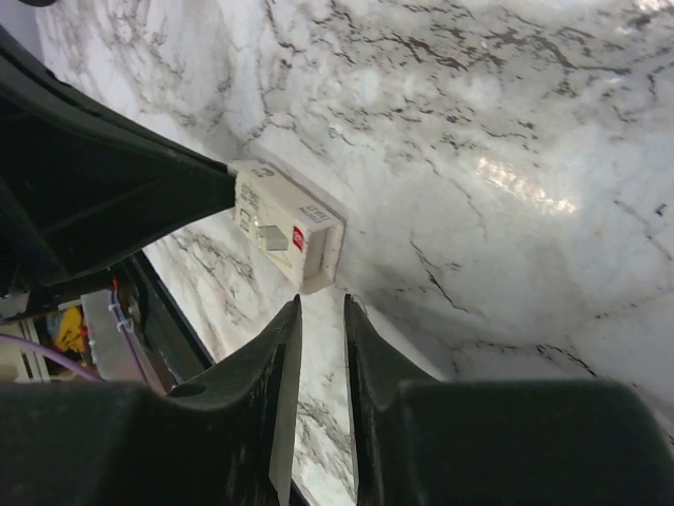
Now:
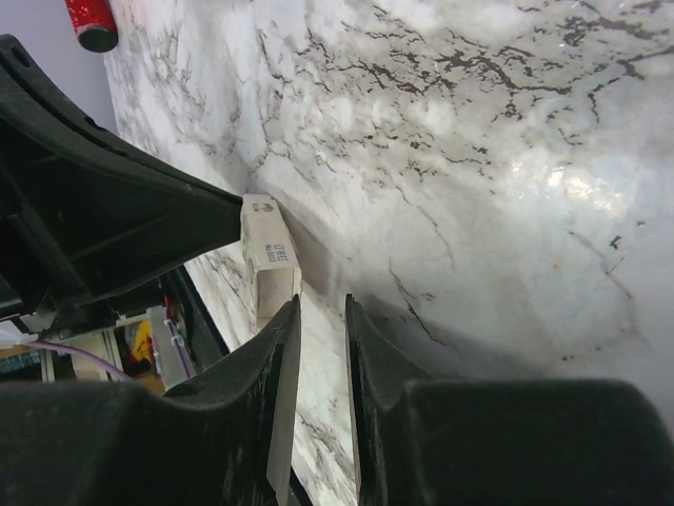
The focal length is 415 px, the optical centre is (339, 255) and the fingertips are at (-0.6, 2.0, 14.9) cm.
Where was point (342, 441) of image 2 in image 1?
[336, 414]
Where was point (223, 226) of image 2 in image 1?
[209, 195]
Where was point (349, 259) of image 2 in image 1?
[362, 233]
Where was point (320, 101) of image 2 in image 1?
[340, 73]
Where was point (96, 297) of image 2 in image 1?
[71, 276]
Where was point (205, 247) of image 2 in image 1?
[188, 218]
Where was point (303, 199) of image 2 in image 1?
[309, 173]
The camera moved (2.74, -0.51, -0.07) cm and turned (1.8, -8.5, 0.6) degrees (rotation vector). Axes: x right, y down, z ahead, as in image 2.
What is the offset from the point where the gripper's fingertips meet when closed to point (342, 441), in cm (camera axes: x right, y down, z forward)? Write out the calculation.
Same point in image 1: (336, 414)
Lens distortion: small
With the camera's turn undone = (336, 414) rotated by (-1.8, 8.5, -0.6) degrees = (400, 431)
Disparity in x = 400 - 342 = 58 px
Pixels from centre = 400 - 339 = 61 px
Depth = (focal length × move right - pixels from centre × move ahead) / disparity = (415 × 2.74 - 61 × (-0.07)) / 58 = (1137.1 - (-4.27)) / 58 = 1141.37 / 58 = 19.7 cm
Right of the camera = (x - centre x) × depth / focal length = (342 - 339) × 19.7 / 415 = 0.1 cm
Down from the camera = (y - centre y) × depth / focal length = (441 - 255) × 19.7 / 415 = 8.8 cm
From the fingertips = (right, down, depth) - fingertips = (0.1, 8.8, 19.7) - (-0.6, 2.0, 14.9) = (0.7, 6.8, 4.8) cm
If I closed now, would that point be between the fingertips? no
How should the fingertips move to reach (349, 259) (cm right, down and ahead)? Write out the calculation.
Same point in image 1: (362, 233)
Lens distortion: small
With the camera's turn undone = (362, 233) rotated by (-1.8, 8.5, -0.6) degrees = (425, 245)
Disparity in x = 425 - 349 = 76 px
Pixels from centre = 425 - 339 = 86 px
Depth = (focal length × move right - pixels from centre × move ahead) / disparity = (415 × 2.74 - 86 × (-0.07)) / 76 = (1137.1 - (-6.02)) / 76 = 1143.12 / 76 = 15.0 cm
Right of the camera = (x - centre x) × depth / focal length = (349 - 339) × 15.0 / 415 = 0.4 cm
Down from the camera = (y - centre y) × depth / focal length = (259 - 255) × 15.0 / 415 = 0.1 cm
From the fingertips = (right, down, depth) - fingertips = (0.4, 0.1, 15.0) - (-0.6, 2.0, 14.9) = (1.0, -1.9, 0.1) cm
If I closed now, would that point be between the fingertips? maybe
